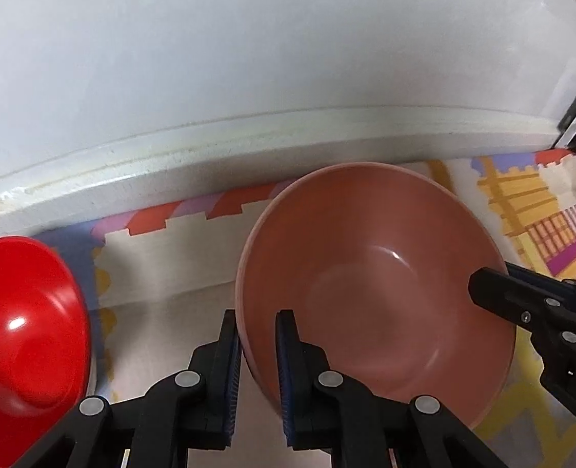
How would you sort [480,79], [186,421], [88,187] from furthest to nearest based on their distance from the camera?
[480,79] → [88,187] → [186,421]

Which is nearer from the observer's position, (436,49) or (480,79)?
(436,49)

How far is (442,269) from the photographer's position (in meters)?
0.155

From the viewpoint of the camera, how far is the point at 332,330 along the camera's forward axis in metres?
0.152

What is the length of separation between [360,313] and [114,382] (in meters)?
0.144

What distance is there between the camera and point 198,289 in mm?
184

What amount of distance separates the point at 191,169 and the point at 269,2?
11.5 cm

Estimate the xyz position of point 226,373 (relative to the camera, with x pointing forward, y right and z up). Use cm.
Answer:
(8.0, -1.6, -3.8)

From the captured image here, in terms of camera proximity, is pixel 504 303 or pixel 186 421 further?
pixel 504 303

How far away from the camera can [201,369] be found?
8.2 centimetres

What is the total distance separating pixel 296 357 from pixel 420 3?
21.6 centimetres

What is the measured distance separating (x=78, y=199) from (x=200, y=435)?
177 millimetres

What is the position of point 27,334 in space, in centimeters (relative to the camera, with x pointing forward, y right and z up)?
(13.3, -15.4, -6.0)

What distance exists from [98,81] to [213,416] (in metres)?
0.165

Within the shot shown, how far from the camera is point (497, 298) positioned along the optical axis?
0.115 m

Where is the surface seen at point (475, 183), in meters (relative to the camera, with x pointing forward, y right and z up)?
(0.280, 0.193, 0.052)

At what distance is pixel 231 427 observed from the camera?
2.64 inches

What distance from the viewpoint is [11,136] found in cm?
12.5

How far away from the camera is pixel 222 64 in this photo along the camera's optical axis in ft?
0.512

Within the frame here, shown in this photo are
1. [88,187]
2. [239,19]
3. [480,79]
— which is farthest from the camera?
[480,79]

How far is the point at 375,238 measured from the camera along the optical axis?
16.6 centimetres

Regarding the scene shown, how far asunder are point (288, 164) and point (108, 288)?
0.149 metres

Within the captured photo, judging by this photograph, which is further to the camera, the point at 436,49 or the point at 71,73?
the point at 436,49
